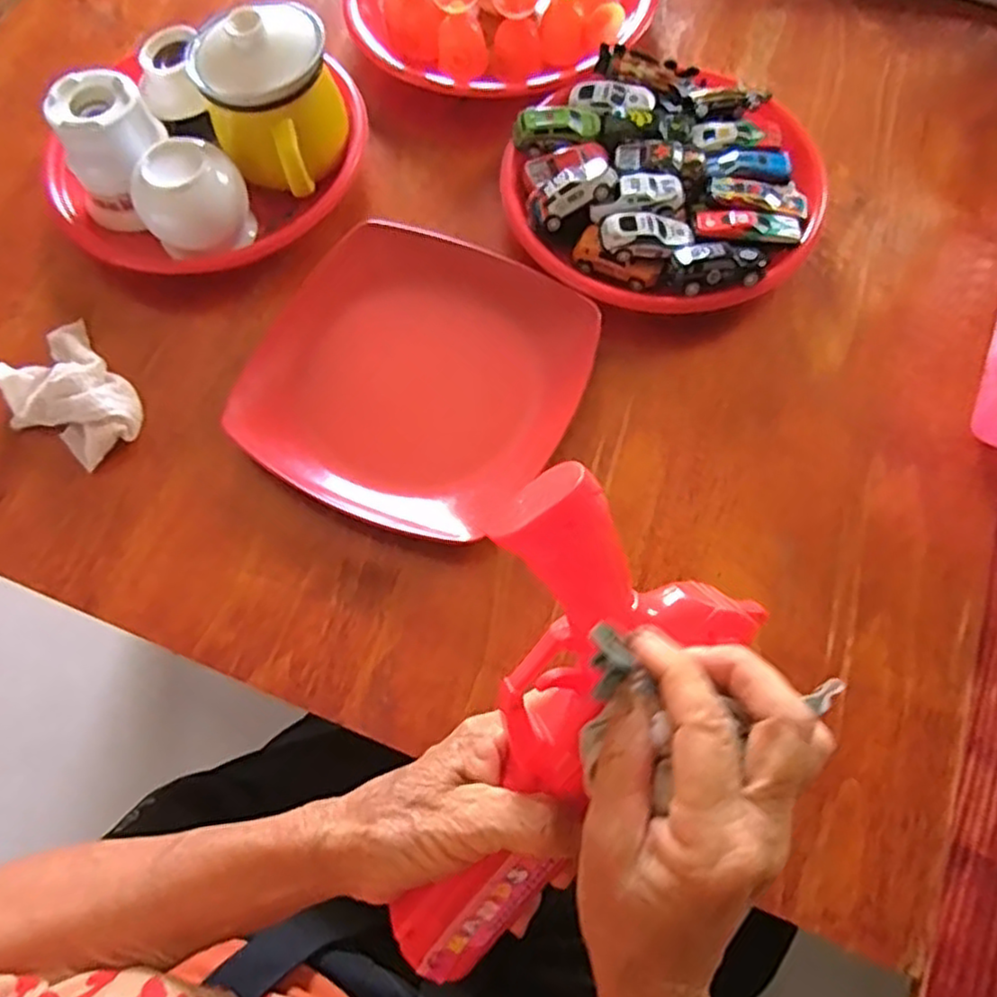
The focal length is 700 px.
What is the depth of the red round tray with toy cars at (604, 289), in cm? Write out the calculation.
Opposite edges: (509, 228), (828, 178)
Actual size ≈ 23.1 cm
Size in the image = √((828 - 509)² + (228 - 178)²) = 323 px
Distance = focal length × actual size / size in the image = 700 × 23.1 / 323 = 50.1 cm
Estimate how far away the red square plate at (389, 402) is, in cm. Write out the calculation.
Opposite edges: (282, 311), (551, 455)
Actual size ≈ 20.2 cm
Size in the image = √((551 - 282)² + (455 - 311)²) = 305 px
Distance = focal length × actual size / size in the image = 700 × 20.2 / 305 = 46.4 cm
